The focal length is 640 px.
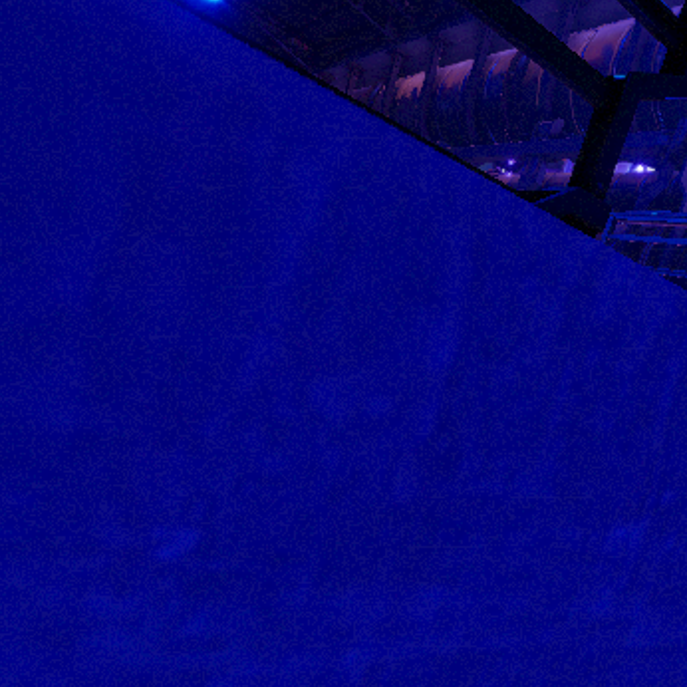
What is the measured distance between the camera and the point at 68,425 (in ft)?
2.29

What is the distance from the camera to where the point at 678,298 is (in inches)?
42.8

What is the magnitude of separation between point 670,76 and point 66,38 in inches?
46.1

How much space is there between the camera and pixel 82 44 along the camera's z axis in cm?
65

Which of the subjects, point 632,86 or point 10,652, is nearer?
point 10,652

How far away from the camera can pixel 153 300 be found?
0.71 metres

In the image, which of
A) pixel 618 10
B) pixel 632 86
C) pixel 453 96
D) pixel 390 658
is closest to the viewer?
pixel 390 658

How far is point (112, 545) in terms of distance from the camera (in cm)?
74

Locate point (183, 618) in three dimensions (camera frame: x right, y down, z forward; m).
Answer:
(-0.20, 0.35, 0.79)

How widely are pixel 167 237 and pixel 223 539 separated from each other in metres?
0.36

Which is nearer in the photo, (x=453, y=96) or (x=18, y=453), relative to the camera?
(x=18, y=453)

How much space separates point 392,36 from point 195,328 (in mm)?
14379

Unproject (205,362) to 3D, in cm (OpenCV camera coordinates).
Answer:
(-15, 3, 75)

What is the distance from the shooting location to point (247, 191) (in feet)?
2.41

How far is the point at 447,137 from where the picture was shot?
12.7 meters

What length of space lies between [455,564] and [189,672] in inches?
16.7

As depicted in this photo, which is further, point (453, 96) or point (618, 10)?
point (453, 96)

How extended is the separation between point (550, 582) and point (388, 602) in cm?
36

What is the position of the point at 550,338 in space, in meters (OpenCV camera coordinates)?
(0.33, -0.01, 0.97)

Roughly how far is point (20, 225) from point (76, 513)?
295 mm

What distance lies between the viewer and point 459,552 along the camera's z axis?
974 mm

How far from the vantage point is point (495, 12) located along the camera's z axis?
3.78 feet

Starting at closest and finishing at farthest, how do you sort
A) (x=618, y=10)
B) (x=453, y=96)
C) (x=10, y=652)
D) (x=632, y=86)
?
(x=10, y=652), (x=632, y=86), (x=618, y=10), (x=453, y=96)
